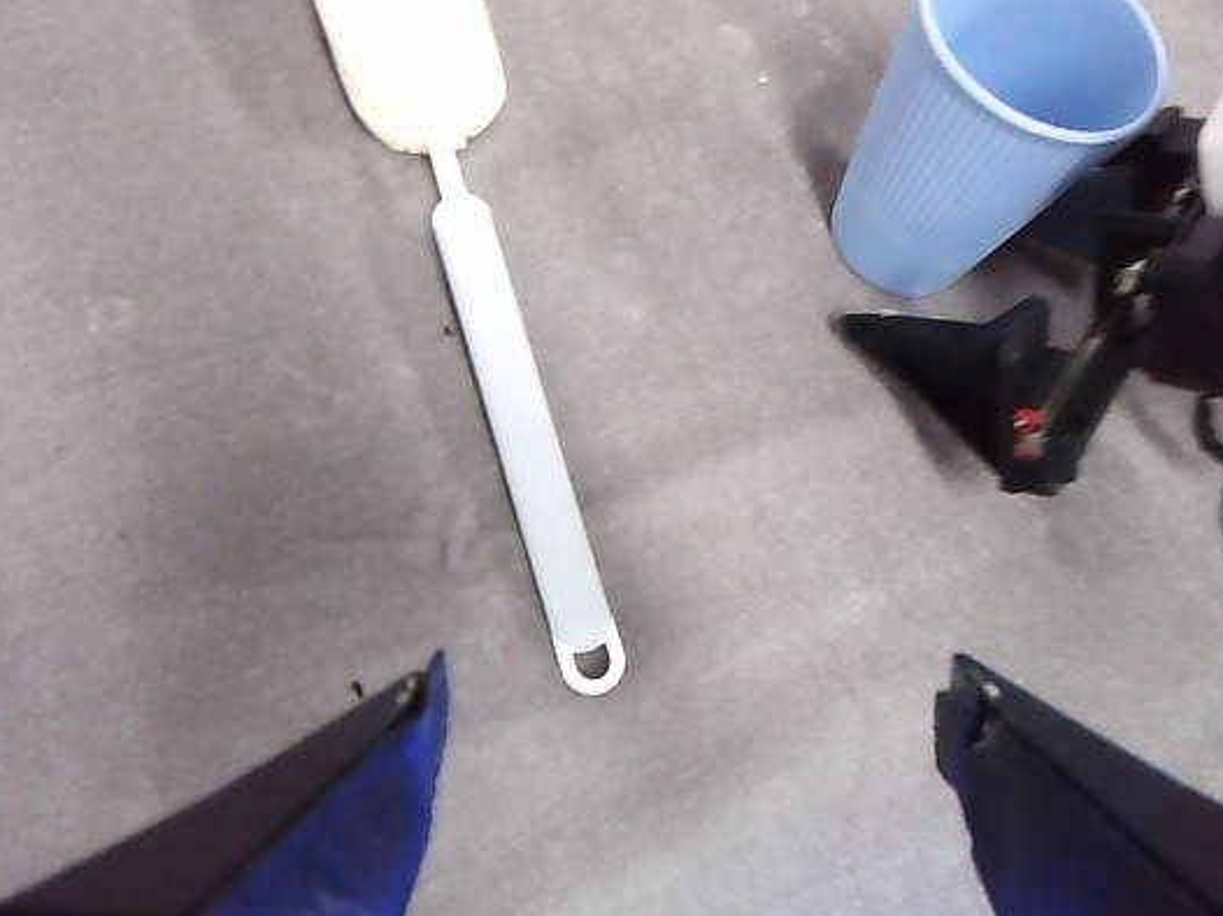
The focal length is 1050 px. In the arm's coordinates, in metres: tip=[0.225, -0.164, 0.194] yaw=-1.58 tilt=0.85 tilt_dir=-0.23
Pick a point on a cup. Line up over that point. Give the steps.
Cup: at (1028, 61)
Where the gripper would land: (539, 869)
Offset right in the picture ≈ 0.138 m
Offset up in the picture ≈ 0.250 m
Picture right, in the arm's axes = (cos(yaw), sin(yaw)) = (cos(-1.58), sin(-1.58)) = (-0.009, -1.000)
Picture up, in the arm's axes = (-sin(yaw), cos(yaw)) = (1.000, -0.009)
Move = offset right × picture right + offset up × picture up = 0.138 × (-0.009, -1.000) + 0.250 × (1.000, -0.009) = (0.249, -0.140) m
New position = tip + move = (0.225, -0.164) + (0.249, -0.140) = (0.474, -0.304) m
Distance to move = √(0.249² + (-0.140)²) = 0.286 m
Lined up before the move (within 0.02 m)? 0.286 ≥ 0.02, so no
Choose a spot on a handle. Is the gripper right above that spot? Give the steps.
Handle: at (582, 631)
Where the gripper would land: (539, 869)
Offset right in the picture ≈ 0.006 m
Offset up in the picture ≈ 0.065 m
Picture right, in the arm's axes = (cos(yaw), sin(yaw)) = (cos(-1.58), sin(-1.58)) = (-0.009, -1.000)
Picture up, in the arm's axes = (-sin(yaw), cos(yaw)) = (1.000, -0.009)
Move = offset right × picture right + offset up × picture up = 0.006 × (-0.009, -1.000) + 0.065 × (1.000, -0.009) = (0.065, -0.007) m
New position = tip + move = (0.225, -0.164) + (0.065, -0.007) = (0.290, -0.171) m
Distance to move = √(0.065² + (-0.007)²) = 0.065 m
Lined up (within 0.02 m)? 0.065 ≥ 0.02, so no
